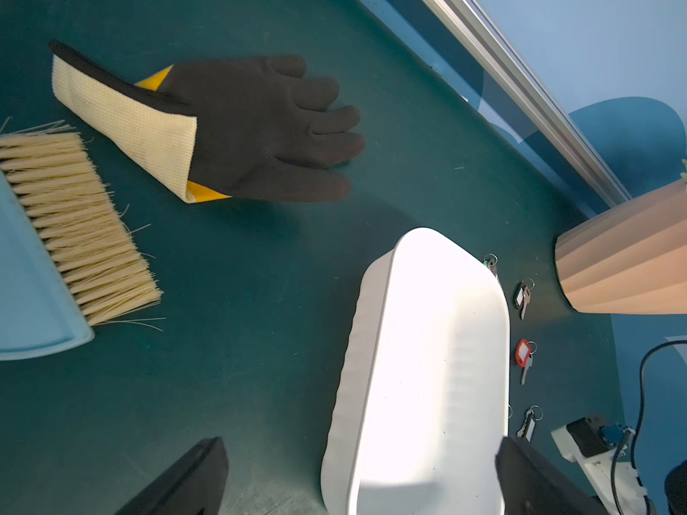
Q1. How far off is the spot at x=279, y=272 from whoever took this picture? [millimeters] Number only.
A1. 236

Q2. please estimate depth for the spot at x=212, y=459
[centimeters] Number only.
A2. 8.4

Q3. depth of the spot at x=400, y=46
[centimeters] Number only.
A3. 38.4

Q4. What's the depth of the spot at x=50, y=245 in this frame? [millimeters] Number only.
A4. 169

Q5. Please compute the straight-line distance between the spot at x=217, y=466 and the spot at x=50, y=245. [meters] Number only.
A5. 0.161

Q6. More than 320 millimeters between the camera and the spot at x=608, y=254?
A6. yes

